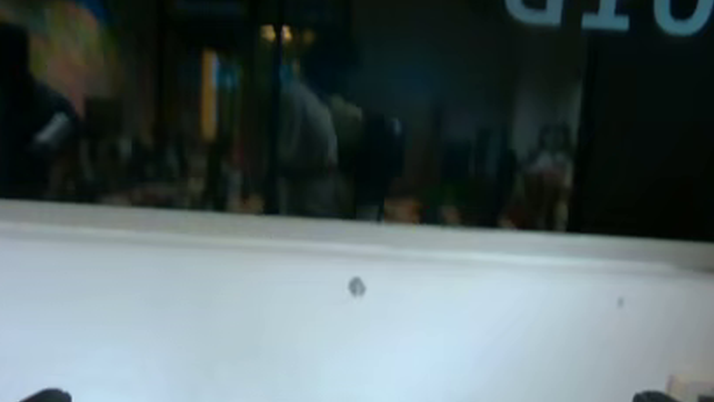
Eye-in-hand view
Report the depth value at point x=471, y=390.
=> ~0.610 meters
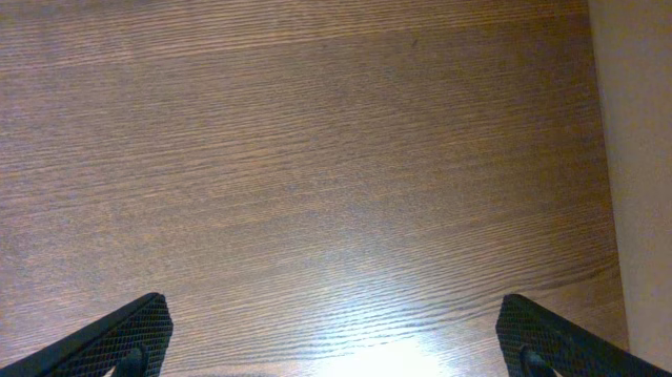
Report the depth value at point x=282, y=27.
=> ~0.280 meters
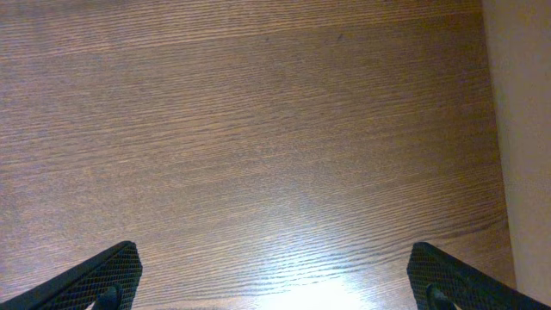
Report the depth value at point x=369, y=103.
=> ~0.312 meters
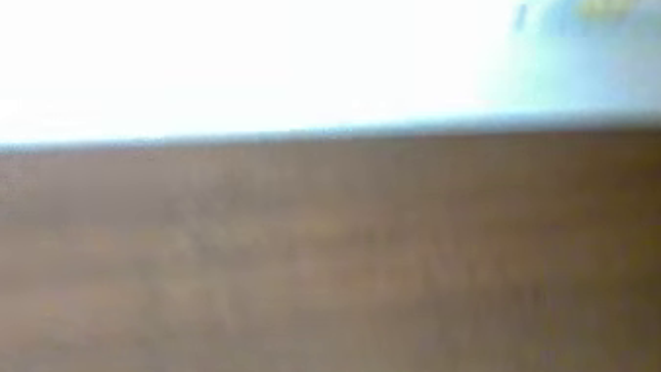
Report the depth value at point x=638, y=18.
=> ~0.428 meters
